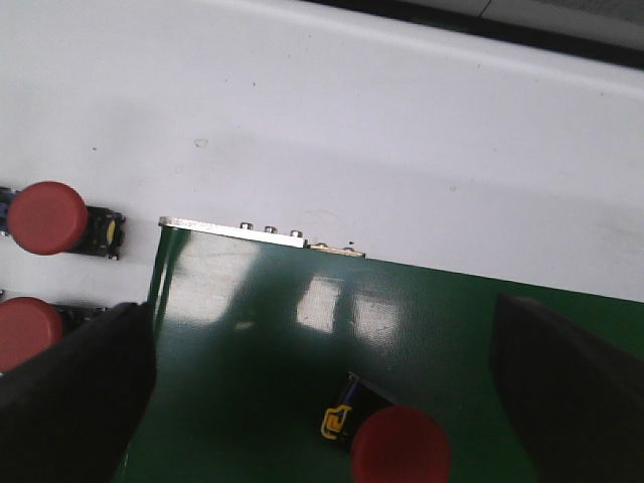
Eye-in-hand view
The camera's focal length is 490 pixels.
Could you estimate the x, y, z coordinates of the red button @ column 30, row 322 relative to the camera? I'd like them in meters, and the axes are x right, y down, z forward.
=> -0.143, 0.050, 0.245
